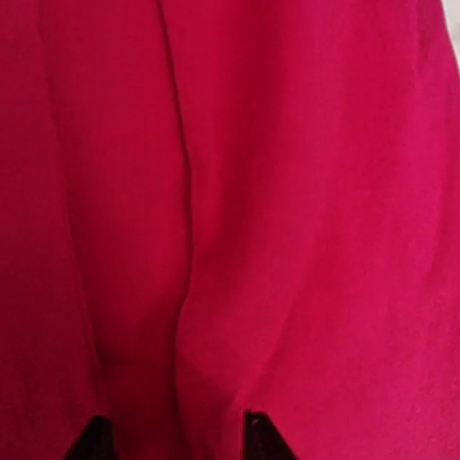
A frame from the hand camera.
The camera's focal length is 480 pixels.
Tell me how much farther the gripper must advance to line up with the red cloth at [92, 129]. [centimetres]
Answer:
About 3.8 centimeters.
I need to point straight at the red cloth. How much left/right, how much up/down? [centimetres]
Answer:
2.0 centimeters left / 5.5 centimeters up.
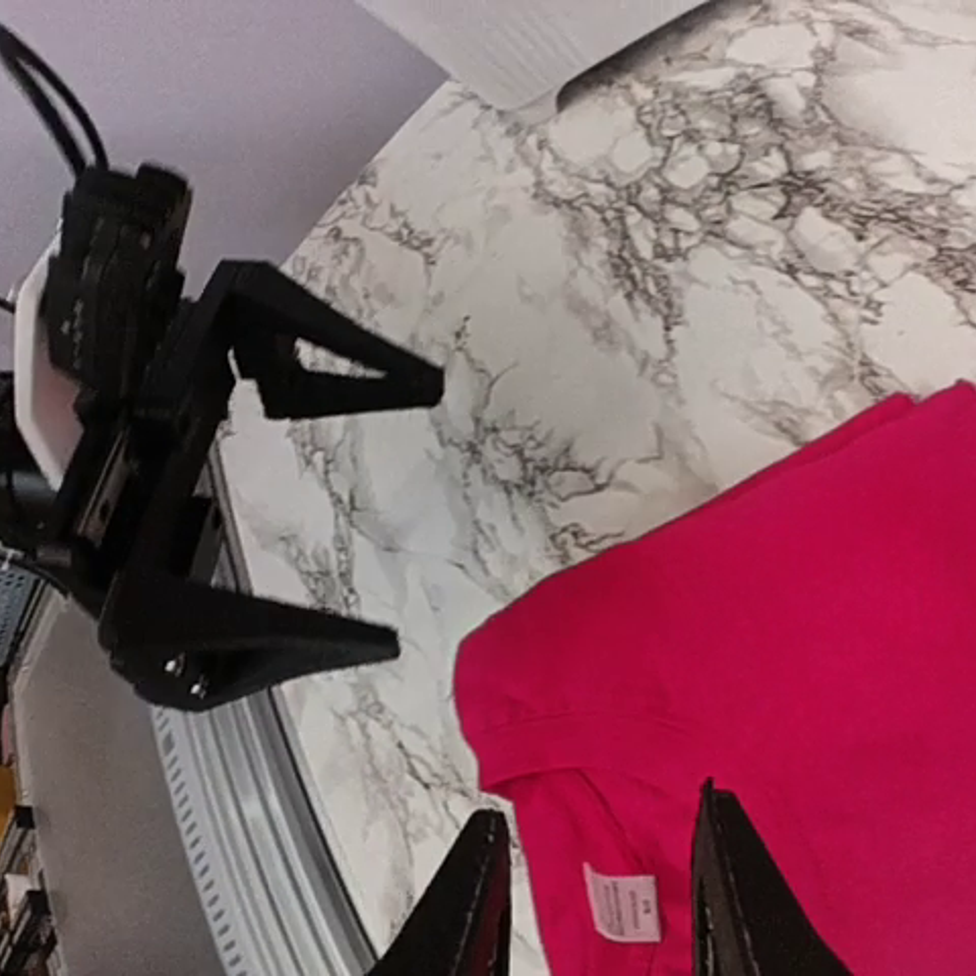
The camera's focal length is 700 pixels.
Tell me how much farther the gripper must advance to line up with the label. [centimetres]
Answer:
About 6.4 centimeters.
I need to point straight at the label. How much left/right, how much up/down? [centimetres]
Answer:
1.5 centimeters right / 13.3 centimeters down.
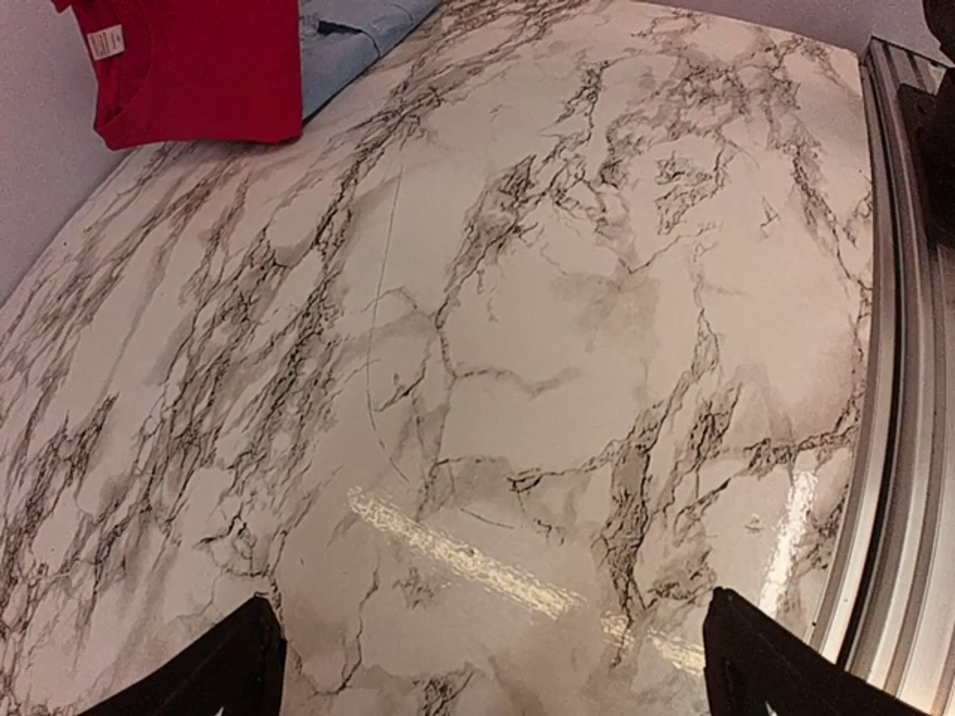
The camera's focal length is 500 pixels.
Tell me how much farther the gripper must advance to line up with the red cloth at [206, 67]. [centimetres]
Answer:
About 31.5 centimeters.
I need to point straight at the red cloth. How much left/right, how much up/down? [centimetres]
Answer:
22.4 centimeters left / 17.5 centimeters up.
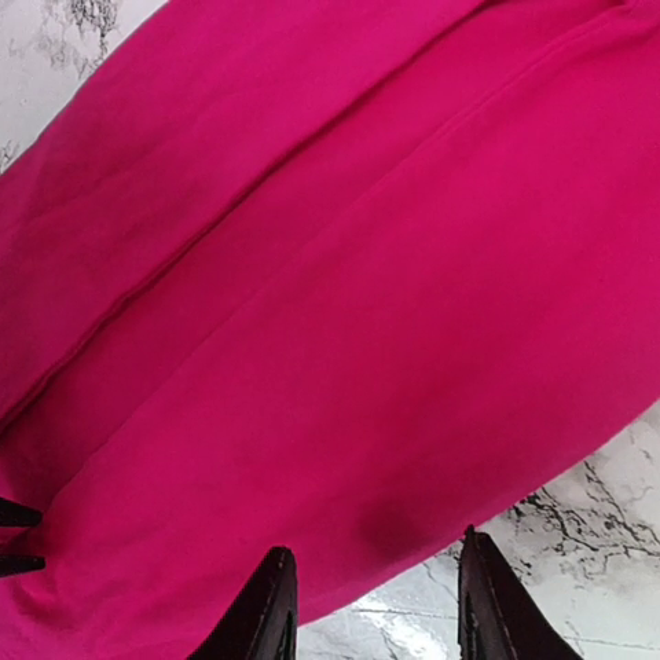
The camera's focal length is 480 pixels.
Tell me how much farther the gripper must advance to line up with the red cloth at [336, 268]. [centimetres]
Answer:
About 6.9 centimeters.
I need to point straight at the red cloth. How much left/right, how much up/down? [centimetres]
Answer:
0.8 centimeters left / 4.3 centimeters up.
